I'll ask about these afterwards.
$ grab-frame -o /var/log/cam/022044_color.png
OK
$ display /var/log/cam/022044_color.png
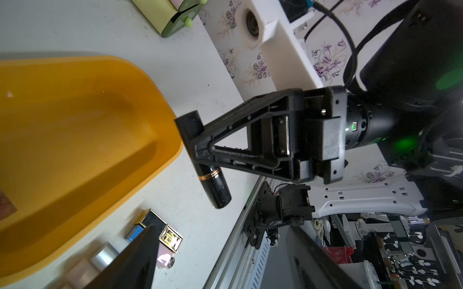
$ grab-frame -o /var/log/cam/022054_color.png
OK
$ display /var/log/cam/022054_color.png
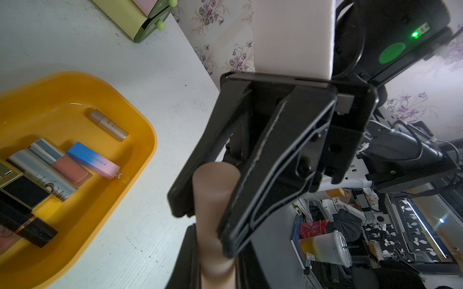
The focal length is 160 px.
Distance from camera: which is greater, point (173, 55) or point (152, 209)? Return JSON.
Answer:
{"estimate": "point (173, 55)"}
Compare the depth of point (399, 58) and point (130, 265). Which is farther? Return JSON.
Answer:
{"estimate": "point (130, 265)"}
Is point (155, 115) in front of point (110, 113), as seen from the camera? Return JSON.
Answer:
{"estimate": false}
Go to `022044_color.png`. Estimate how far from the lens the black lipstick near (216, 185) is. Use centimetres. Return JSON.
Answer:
{"estimate_cm": 13}
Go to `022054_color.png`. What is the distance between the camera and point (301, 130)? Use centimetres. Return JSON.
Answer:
{"estimate_cm": 7}
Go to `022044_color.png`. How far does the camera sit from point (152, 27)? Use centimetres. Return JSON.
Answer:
{"estimate_cm": 41}
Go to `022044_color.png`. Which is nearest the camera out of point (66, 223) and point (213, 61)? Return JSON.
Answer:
{"estimate": "point (66, 223)"}
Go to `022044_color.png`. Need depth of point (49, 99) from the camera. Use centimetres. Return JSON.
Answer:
{"estimate_cm": 21}
